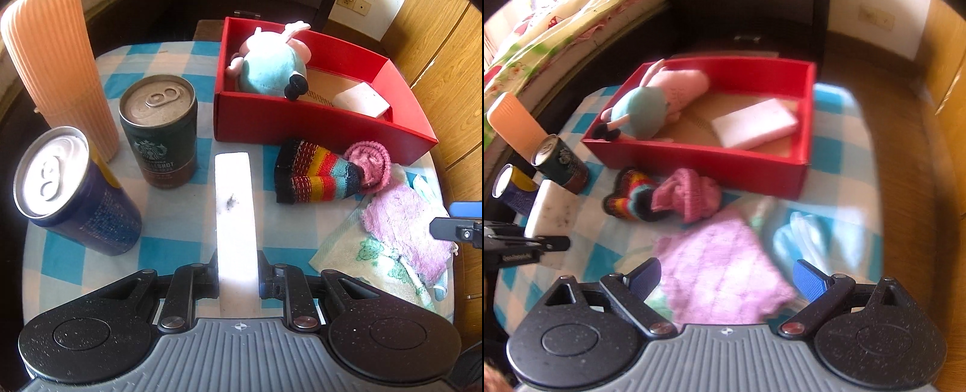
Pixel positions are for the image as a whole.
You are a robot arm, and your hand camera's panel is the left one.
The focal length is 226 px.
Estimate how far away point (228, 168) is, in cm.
11.5
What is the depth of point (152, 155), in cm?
14.5
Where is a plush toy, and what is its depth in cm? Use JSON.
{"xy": [271, 72], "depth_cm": 18.3}
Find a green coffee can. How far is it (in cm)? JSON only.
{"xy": [159, 132], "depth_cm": 12.7}
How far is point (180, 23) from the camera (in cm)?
58.9
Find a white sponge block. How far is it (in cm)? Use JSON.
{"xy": [235, 211], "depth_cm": 11.1}
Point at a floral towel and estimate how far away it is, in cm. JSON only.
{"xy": [373, 265], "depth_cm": 19.0}
